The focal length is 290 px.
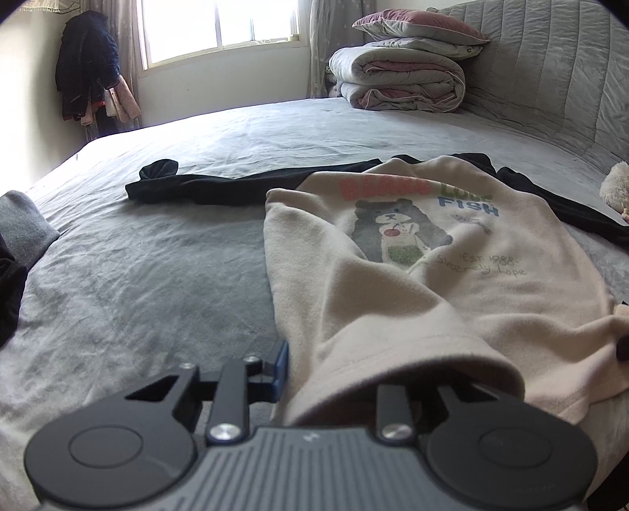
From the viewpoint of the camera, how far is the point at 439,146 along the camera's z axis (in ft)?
1.782

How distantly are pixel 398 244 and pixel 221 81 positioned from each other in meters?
2.505

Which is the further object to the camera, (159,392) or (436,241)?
(436,241)

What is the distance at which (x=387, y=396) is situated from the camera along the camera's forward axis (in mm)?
77

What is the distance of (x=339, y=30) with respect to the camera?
1.768m

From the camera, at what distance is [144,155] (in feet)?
2.284

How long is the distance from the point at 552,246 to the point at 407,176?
0.661ft

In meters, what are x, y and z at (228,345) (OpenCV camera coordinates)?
(-0.052, 0.043, 0.179)

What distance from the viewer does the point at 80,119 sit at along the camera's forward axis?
62.56 inches

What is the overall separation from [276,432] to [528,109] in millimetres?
1202

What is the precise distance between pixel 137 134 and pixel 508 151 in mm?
1484

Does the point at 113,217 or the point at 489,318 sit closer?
the point at 489,318

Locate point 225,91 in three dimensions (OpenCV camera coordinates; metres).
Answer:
(-0.709, -1.560, 2.044)

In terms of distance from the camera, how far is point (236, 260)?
251mm

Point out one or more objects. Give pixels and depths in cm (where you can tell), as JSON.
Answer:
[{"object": "cream sweatshirt", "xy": [432, 275], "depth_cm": 21.5}, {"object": "grey garment", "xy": [23, 224]}, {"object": "grey bed", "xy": [137, 275], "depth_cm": 24.2}, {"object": "plush toy", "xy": [617, 188]}]

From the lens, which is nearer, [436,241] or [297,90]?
[436,241]

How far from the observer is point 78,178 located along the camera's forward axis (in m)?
0.650

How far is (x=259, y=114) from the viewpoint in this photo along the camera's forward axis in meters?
1.003
